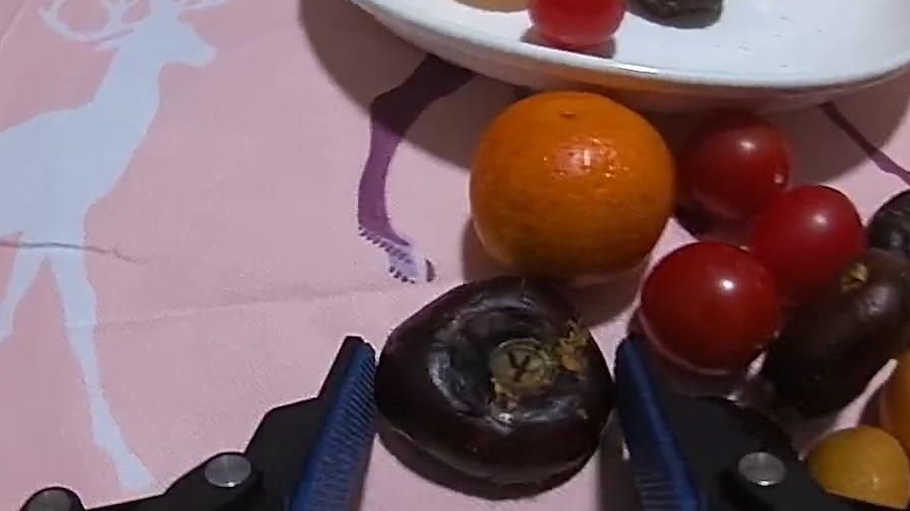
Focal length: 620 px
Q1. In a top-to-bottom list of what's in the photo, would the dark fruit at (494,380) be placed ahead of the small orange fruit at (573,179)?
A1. No

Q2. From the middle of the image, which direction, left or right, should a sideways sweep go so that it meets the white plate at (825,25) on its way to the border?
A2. Right

